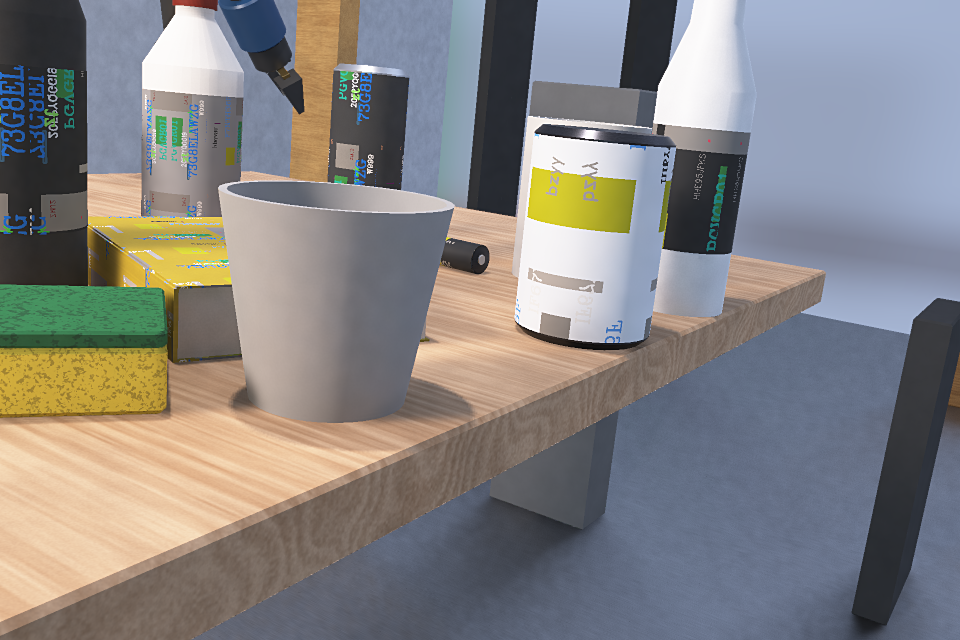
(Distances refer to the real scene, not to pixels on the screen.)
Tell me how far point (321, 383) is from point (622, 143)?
7.98 inches

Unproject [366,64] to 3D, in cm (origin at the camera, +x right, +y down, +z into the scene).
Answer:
(-60.8, -136.8, 493.3)

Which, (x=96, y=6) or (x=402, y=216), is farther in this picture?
(x=96, y=6)

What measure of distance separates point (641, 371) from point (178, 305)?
0.783 ft

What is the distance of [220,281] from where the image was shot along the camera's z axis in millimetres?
398

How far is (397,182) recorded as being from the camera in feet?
2.15

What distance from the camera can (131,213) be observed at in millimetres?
765

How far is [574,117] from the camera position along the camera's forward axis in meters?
1.96

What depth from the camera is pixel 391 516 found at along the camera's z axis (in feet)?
1.04

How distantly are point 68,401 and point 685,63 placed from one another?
15.72 inches

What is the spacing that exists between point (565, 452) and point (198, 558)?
188.7 cm

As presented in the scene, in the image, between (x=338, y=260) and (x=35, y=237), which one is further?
(x=35, y=237)

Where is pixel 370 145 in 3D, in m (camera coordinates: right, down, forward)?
(-0.075, -0.120, 0.634)

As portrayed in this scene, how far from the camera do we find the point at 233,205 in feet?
1.05

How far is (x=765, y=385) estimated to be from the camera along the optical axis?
11.223ft

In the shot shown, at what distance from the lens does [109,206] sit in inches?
31.11

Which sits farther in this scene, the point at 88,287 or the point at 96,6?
the point at 96,6
